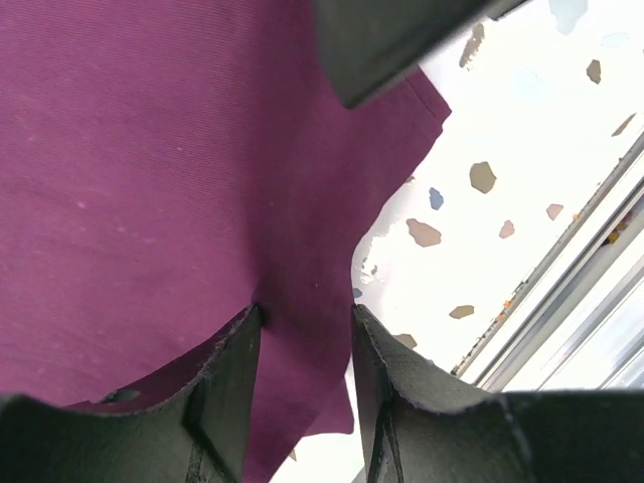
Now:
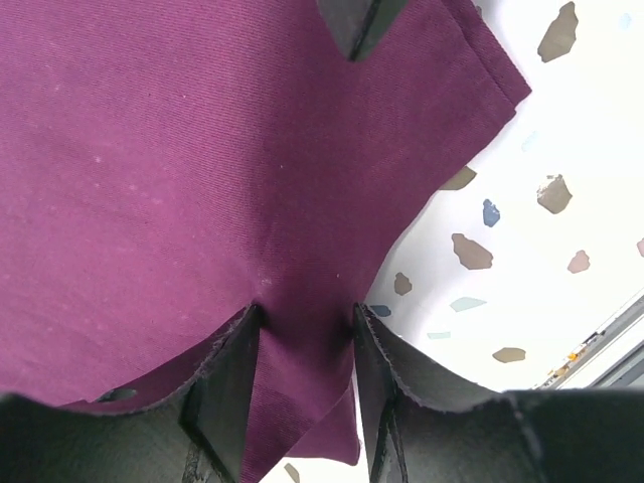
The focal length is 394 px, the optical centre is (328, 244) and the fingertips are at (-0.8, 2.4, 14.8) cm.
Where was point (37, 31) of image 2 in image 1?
[4, 85]
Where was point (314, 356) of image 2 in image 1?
[312, 350]
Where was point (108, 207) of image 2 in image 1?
[97, 248]
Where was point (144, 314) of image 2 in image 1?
[141, 340]
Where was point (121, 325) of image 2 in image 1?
[117, 355]
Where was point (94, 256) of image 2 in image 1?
[86, 293]
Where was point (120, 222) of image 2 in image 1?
[111, 261]
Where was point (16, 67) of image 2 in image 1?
out of view
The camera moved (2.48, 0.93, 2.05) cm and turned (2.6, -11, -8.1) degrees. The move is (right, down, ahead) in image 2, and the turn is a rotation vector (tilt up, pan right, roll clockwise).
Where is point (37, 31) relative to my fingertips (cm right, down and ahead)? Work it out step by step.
Match in image 1: (4, 85)
Lens distortion: small
Corrected for the turn = (4, 85) rotated by (-2.6, 11, 8.1) degrees = (139, 89)
Disparity in x = 139 − 37 = 102 px
Pixels from centre = 139 − 328 = -189 px
Depth = (focal length × move right − pixels from centre × move ahead) / disparity = (394 × 2.48 − (-189) × 2.05) / 102 = (977.12 − (-387.45)) / 102 = 1364.57 / 102 = 13.4 cm
Right of the camera ≈ -10.1 cm
Down from the camera ≈ -7.4 cm
Offset = (right, down, depth) − fingertips = (-10.1, -7.4, 13.4) − (-0.8, 2.4, 14.8) = (-9.3, -9.8, -1.4) cm
Between the fingers? no
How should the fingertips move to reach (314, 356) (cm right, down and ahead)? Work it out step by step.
Match in image 1: (312, 350)
Lens distortion: small
Corrected for the turn = (312, 350) rotated by (-2.6, 11, 8.1) degrees = (372, 372)
Disparity in x = 372 − 314 = 58 px
Pixels from centre = 372 − 328 = 44 px
Depth = (focal length × move right − pixels from centre × move ahead) / disparity = (394 × 2.48 − 44 × 2.05) / 58 = (977.12 − 90.2) / 58 = 886.92 / 58 = 15.3 cm
Right of the camera = (x − centre x) × depth / focal length = (314 − 328) × 15.3 / 394 = -0.5 cm
Down from the camera = (y − centre y) × depth / focal length = (356 − 244) × 15.3 / 394 = 4.3 cm
Offset = (right, down, depth) − fingertips = (-0.5, 4.3, 15.3) − (-0.8, 2.4, 14.8) = (0.3, 1.9, 0.5) cm
Between the fingers? maybe
